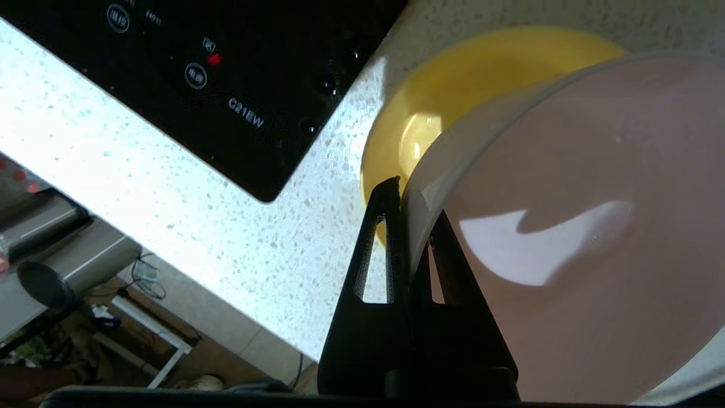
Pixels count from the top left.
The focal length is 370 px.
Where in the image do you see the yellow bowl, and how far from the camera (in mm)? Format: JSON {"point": [452, 96], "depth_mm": 165}
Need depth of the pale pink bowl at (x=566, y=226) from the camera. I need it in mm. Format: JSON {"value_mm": 171}
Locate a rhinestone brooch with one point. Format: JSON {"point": null}
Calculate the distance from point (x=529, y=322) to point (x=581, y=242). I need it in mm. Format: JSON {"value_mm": 44}
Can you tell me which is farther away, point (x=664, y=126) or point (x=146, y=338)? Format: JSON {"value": "point (x=146, y=338)"}
